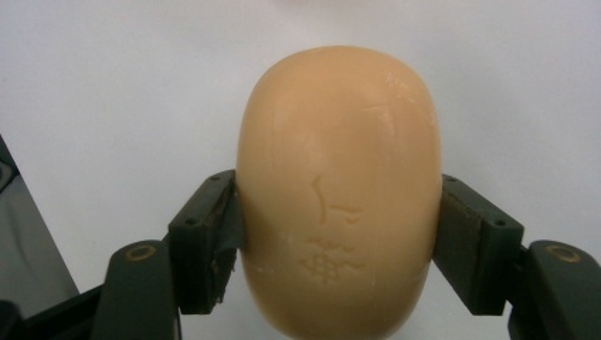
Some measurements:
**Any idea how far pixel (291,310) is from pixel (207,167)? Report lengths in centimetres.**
10.3 centimetres.

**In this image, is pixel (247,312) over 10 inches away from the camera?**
No.

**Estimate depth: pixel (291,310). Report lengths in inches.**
3.3 inches.

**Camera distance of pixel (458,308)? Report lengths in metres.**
0.153 metres.

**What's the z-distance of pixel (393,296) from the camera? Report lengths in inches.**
3.2 inches.

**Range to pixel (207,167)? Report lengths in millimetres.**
166 millimetres.

